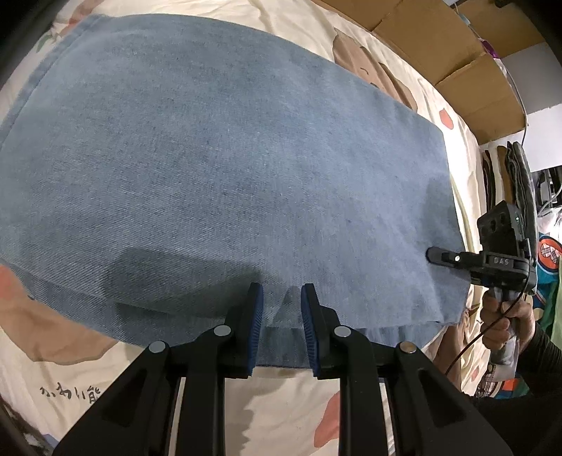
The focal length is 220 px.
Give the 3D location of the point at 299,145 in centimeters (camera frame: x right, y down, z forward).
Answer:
(1.6, -7.6, 17.3)

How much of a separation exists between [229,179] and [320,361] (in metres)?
0.122

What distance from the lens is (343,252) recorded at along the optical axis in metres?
0.171

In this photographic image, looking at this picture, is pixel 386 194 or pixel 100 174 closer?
pixel 100 174

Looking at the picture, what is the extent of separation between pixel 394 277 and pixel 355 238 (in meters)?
0.061

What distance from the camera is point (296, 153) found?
0.558 ft

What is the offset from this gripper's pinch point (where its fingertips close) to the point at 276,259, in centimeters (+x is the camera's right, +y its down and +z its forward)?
(-0.3, -1.8, 1.5)

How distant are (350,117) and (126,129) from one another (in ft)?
0.718

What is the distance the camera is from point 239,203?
14.3 centimetres

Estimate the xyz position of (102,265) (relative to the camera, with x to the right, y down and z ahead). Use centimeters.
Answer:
(-11.3, 2.0, 10.1)

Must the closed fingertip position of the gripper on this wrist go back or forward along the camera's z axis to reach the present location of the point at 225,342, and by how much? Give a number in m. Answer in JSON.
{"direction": "back", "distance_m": 0.054}

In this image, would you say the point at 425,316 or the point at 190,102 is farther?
the point at 425,316

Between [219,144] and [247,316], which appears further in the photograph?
[219,144]

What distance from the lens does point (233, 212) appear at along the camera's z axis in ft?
0.461

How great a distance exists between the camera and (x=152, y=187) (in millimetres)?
118

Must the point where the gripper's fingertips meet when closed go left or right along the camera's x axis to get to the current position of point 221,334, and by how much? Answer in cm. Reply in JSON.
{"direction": "left", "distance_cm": 2.5}

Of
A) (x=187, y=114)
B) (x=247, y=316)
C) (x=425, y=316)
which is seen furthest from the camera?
(x=425, y=316)

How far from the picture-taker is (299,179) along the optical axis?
0.166 m

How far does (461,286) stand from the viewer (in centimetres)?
20.1

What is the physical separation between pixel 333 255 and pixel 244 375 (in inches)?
4.62

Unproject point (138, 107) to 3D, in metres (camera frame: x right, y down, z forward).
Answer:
(-0.108, -0.096, 0.115)

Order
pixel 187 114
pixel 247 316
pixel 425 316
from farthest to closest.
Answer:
pixel 425 316 → pixel 187 114 → pixel 247 316

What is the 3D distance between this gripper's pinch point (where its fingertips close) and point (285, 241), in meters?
0.036

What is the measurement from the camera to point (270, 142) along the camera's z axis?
0.524 ft

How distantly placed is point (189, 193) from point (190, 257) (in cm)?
4.1

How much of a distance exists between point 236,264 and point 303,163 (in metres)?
0.097

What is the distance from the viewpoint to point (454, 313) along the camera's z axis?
19.2cm
